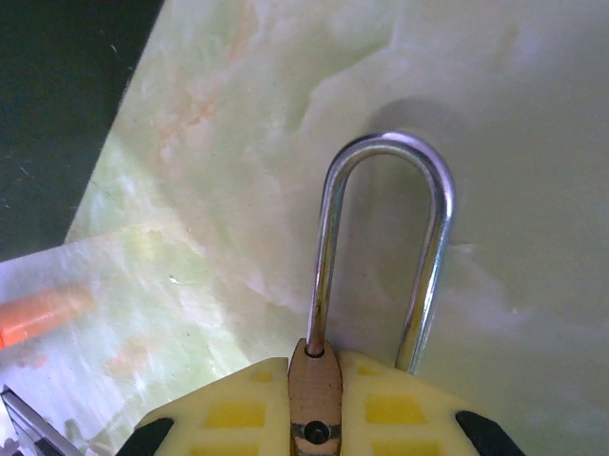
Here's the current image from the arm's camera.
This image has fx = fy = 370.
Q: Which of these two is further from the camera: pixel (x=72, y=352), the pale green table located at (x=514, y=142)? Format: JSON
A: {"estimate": "pixel (x=72, y=352)"}
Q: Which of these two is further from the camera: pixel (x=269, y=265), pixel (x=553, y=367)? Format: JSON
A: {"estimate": "pixel (x=269, y=265)"}
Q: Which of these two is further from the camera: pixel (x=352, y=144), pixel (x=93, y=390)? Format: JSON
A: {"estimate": "pixel (x=93, y=390)"}
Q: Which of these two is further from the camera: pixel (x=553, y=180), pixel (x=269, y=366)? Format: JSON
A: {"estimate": "pixel (x=269, y=366)"}
